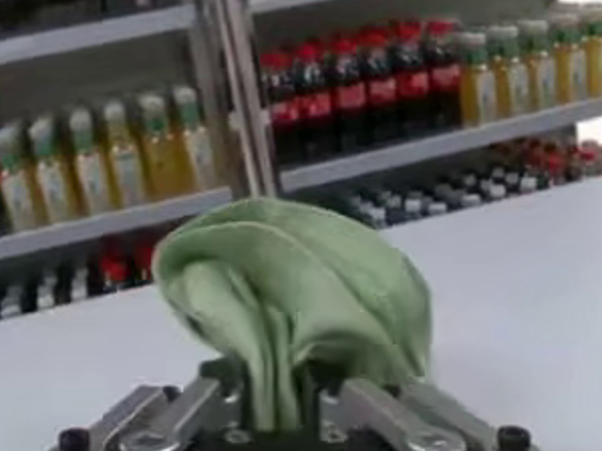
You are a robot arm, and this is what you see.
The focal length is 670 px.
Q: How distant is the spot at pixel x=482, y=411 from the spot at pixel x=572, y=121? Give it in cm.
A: 127.0
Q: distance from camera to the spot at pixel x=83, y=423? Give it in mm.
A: 389
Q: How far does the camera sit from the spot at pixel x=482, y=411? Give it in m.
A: 0.351
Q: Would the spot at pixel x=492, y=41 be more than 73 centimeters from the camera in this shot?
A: Yes.
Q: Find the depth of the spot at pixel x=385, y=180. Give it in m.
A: 1.636
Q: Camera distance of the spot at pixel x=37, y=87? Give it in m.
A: 1.468
